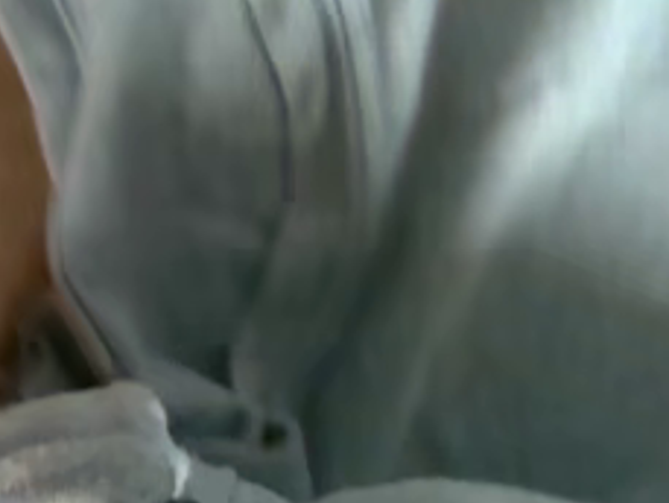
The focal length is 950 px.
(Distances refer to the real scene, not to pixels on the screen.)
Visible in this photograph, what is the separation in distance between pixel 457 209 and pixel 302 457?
5.8cm

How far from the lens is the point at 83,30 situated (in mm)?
156

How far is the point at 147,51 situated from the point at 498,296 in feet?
0.268

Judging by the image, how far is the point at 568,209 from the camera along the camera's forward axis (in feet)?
0.611

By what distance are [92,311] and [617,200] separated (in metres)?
0.099

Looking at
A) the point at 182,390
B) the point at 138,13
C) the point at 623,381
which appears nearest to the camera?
the point at 138,13

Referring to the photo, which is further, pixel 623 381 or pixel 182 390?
pixel 623 381

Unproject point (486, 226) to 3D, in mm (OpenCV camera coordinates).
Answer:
(27, -5, 184)

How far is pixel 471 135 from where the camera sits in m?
0.177

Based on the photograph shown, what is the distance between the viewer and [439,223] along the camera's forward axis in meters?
0.182

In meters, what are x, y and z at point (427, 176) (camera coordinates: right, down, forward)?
(0.016, -0.014, 0.179)

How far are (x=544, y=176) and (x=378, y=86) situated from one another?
36mm

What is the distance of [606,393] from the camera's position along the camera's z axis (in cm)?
20.2

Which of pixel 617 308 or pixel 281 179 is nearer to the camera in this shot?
pixel 281 179

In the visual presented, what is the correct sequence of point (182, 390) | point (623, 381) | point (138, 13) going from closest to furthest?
point (138, 13) < point (182, 390) < point (623, 381)

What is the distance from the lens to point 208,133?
16.9cm

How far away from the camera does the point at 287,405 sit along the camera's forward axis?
0.191 meters

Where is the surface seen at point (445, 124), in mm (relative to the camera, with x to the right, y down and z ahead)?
(19, -23, 176)

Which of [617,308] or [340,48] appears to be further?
[617,308]

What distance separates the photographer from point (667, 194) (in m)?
0.189

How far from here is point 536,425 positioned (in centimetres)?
20.2

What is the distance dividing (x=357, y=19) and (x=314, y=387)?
7.2 cm

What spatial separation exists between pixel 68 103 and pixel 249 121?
32 millimetres
